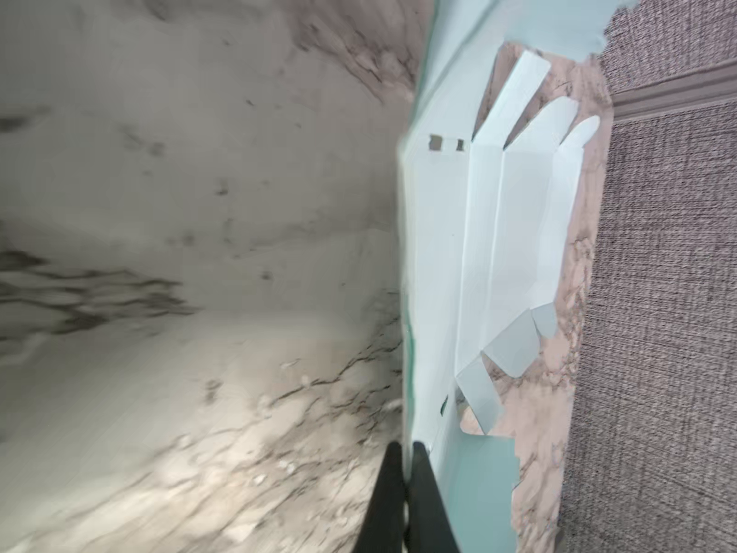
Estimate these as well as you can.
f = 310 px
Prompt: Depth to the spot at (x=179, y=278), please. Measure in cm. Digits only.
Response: 10.7

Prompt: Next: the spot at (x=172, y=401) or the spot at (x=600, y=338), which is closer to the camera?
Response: spot at (x=172, y=401)

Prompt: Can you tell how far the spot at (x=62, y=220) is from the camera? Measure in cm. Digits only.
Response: 9.0

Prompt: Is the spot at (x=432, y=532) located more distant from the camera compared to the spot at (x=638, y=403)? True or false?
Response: False

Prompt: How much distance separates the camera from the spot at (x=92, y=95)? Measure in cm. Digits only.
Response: 9.1

